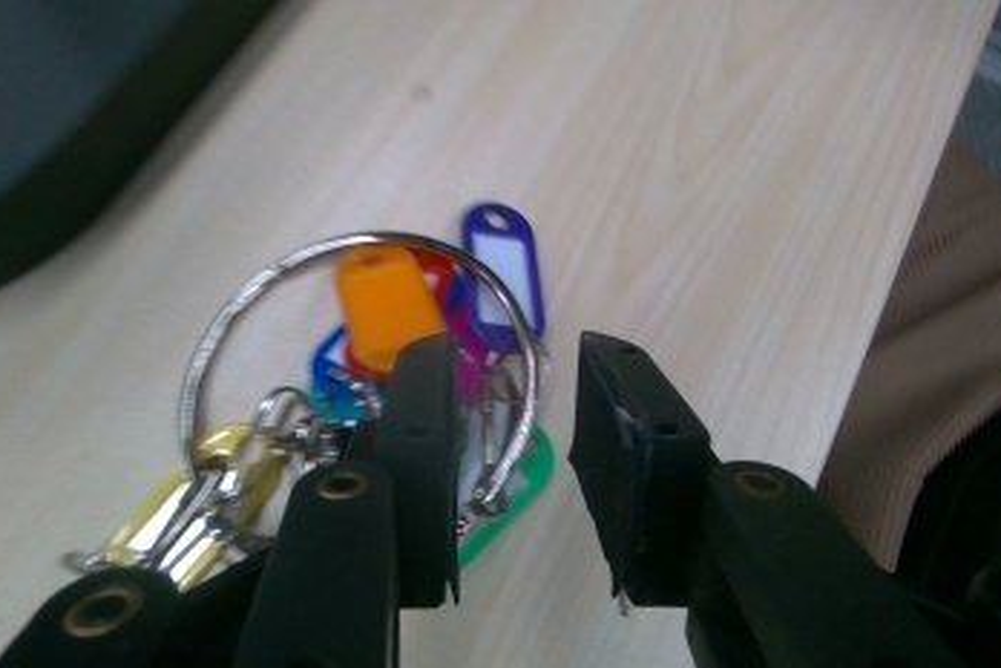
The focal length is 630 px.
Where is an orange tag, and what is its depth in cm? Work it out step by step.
Location: (392, 309)
Endpoints: (350, 321), (425, 285)
Size in the image = √((425 - 350)² + (321 - 285)²) = 83 px
Actual size ≈ 2.0 cm
Depth = focal length · actual size / size in the image = 630 · 2.0 / 83 = 15.2 cm
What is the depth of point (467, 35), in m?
0.20
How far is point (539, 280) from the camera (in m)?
0.17
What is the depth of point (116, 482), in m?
0.15
